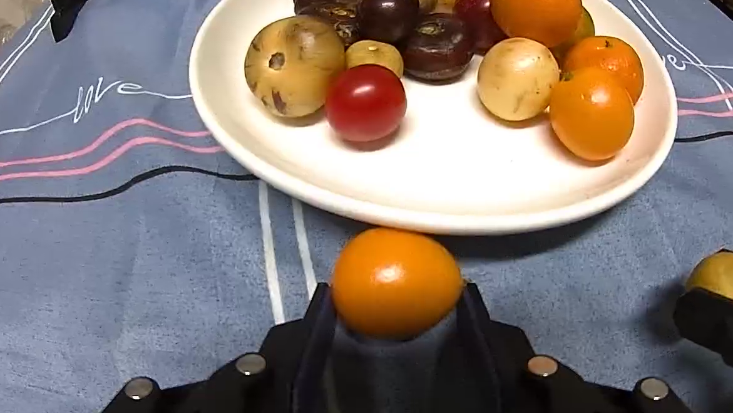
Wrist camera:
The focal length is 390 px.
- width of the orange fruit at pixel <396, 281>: 3.8 centimeters
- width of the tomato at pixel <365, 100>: 3.2 centimeters
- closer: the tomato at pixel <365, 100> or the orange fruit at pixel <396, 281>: the orange fruit
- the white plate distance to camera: 15.6 centimeters
